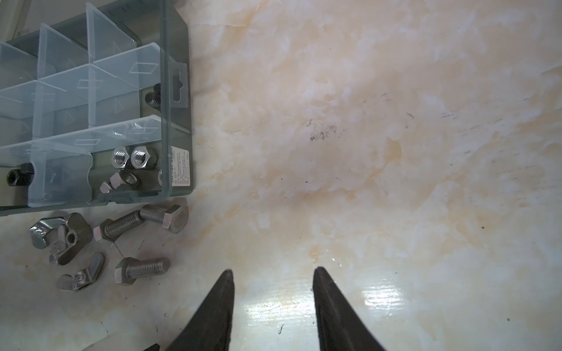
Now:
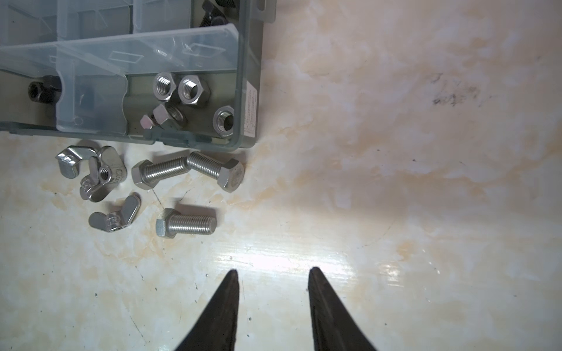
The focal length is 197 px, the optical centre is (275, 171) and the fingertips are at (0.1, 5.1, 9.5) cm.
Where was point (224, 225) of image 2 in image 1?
[176, 264]
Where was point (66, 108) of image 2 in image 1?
[37, 188]
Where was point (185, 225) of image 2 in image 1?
[140, 269]
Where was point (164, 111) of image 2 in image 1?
[118, 177]
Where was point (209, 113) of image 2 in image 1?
[156, 172]
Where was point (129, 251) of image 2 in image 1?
[95, 307]
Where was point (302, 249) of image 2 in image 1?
[241, 271]
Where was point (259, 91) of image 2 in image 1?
[191, 150]
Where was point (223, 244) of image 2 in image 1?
[177, 281]
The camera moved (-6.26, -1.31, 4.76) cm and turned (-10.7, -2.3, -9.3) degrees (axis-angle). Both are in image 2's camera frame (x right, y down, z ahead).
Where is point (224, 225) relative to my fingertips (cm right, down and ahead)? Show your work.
In image 1: (176, 264)
Lens distortion: small
Without the rotation = (176, 264) rotated by (10.7, 2.3, 9.3) degrees = (181, 206)
Parallax in x = 181 - 224 = -43 px
Pixels from centre = 181 - 275 = -94 px
Depth = (focal length * move right - pixels from centre * move ahead) / parallax = (197 * (-6.26) - (-94) * 4.76) / (-43) = (-1233.22 - (-447.44)) / (-43) = -785.78 / (-43) = 18.3 cm
Right of the camera: about -4.7 cm
Down from the camera: about 4.7 cm
Offset = (right, down, depth) - fingertips = (-4.7, 4.7, 18.3) - (0.1, 5.1, 9.5) = (-4.8, -0.4, 8.8) cm
Between the fingers? no
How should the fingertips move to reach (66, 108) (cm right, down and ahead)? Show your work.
In image 1: (37, 188)
Lens distortion: small
Without the rotation = (37, 188) rotated by (10.7, 2.3, 9.3) degrees = (55, 114)
Parallax in x = 55 - 66 = -11 px
Pixels from centre = 55 - 275 = -220 px
Depth = (focal length * move right - pixels from centre * move ahead) / parallax = (197 * (-6.26) - (-220) * 4.76) / (-11) = (-1233.22 - (-1047.2)) / (-11) = -186.02 / (-11) = 16.9 cm
Right of the camera: about -18.0 cm
Down from the camera: about -4.9 cm
Offset = (right, down, depth) - fingertips = (-18.0, -4.9, 16.9) - (0.1, 5.1, 9.5) = (-18.1, -10.0, 7.4) cm
Between the fingers? no
